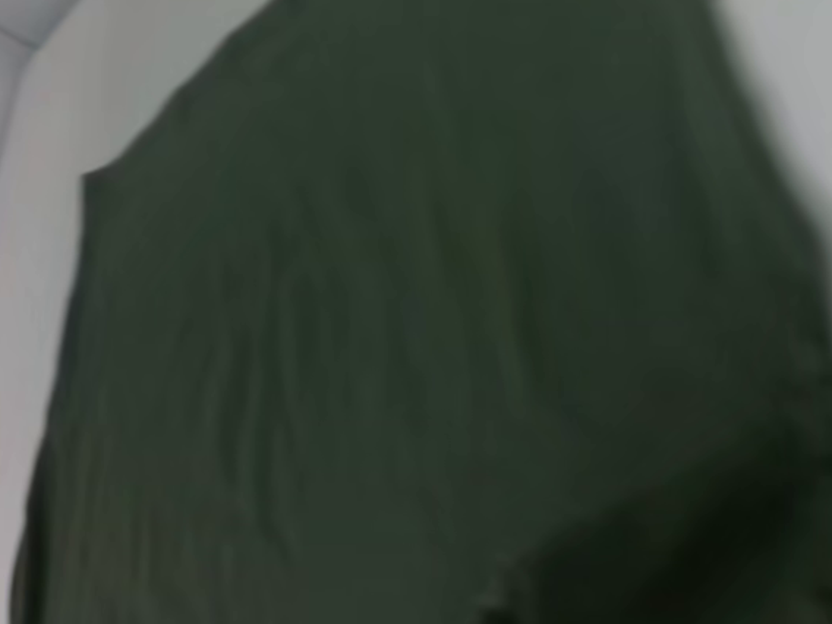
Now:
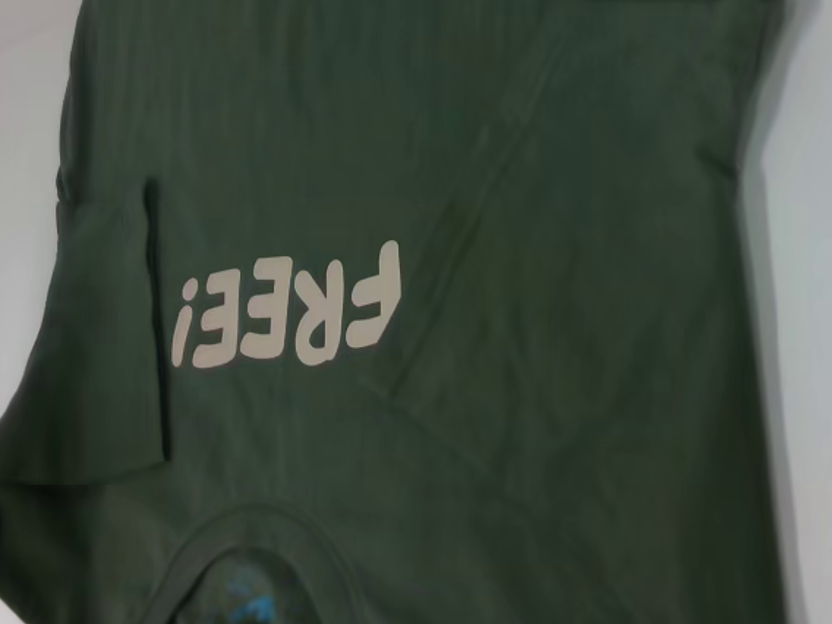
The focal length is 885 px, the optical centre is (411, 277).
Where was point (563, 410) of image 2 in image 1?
out of view
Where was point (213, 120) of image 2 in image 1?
[171, 553]
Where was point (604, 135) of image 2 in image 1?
[659, 545]
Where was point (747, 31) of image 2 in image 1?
[817, 393]
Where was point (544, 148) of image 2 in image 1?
[580, 568]
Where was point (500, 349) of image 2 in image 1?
out of view
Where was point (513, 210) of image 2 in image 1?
out of view
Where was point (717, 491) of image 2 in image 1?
out of view
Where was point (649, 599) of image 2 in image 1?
out of view
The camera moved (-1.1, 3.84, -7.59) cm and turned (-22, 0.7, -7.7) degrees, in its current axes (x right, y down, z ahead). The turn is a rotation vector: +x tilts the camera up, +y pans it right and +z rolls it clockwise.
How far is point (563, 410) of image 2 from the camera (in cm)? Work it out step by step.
In image 1: out of view, so can't triangulate
Depth by eye ≈ 32.9 cm
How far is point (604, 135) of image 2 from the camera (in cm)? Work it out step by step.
In image 1: (659, 545)
Lens distortion: small
Without the rotation = (659, 545) rotated by (22, -0.7, 7.7) degrees = (622, 226)
Shift in y = 226 − 135 = 91 px
Pixels from centre = 226 − 277 = -51 px
Depth = (focal length × move down − pixels from centre × move ahead) ÷ shift = (885 × 3.84 − (-51) × (-7.59)) ÷ 91 = (3398.4 − 387.09) ÷ 91 = 3011.31 ÷ 91 = 33.1 cm
